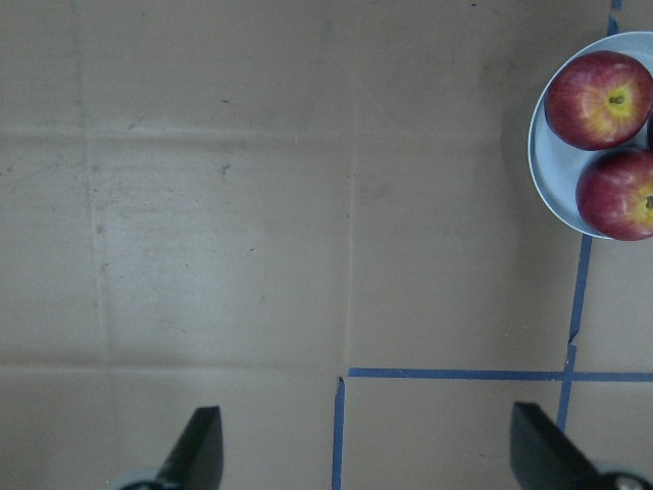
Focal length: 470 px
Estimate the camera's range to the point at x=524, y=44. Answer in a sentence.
The distance from the camera to the point at x=524, y=44 is 42.7 cm.
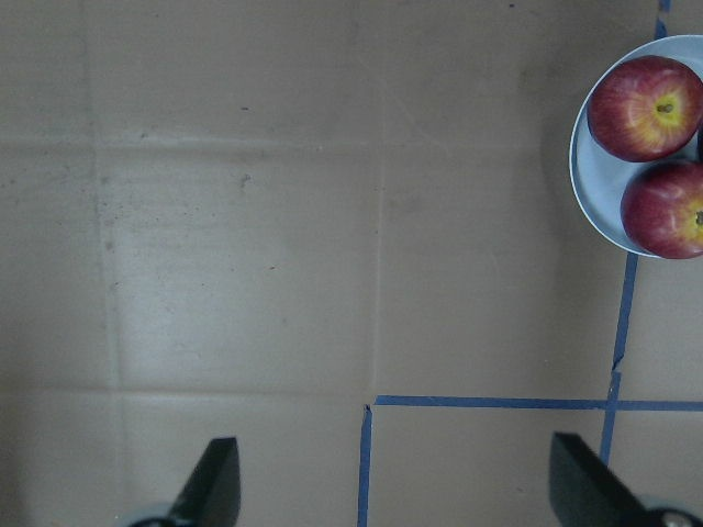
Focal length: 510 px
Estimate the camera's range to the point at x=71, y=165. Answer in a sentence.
The distance from the camera to the point at x=71, y=165 is 44.6 cm.
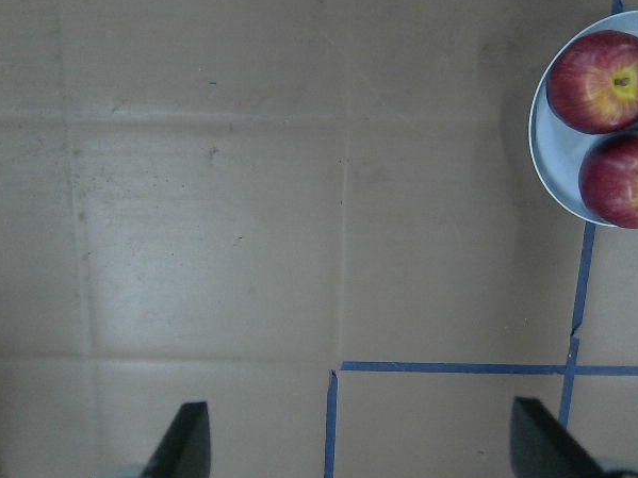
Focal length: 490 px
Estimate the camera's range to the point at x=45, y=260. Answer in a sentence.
The distance from the camera to the point at x=45, y=260 is 47.2 cm.
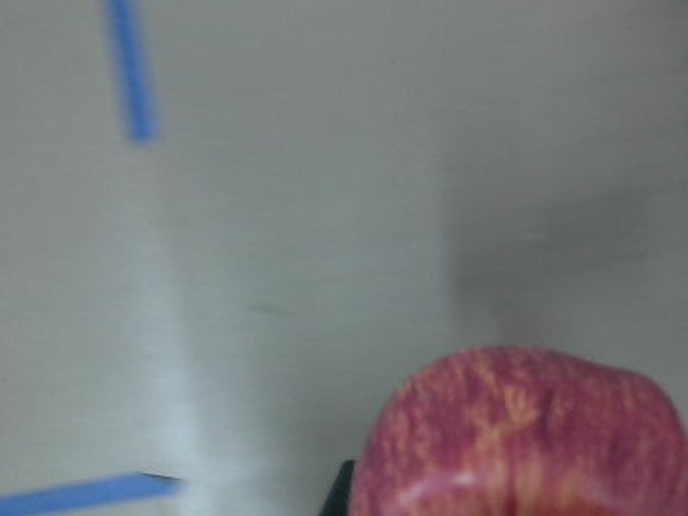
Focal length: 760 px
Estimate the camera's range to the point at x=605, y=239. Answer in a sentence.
The distance from the camera to the point at x=605, y=239 is 23.7 cm.
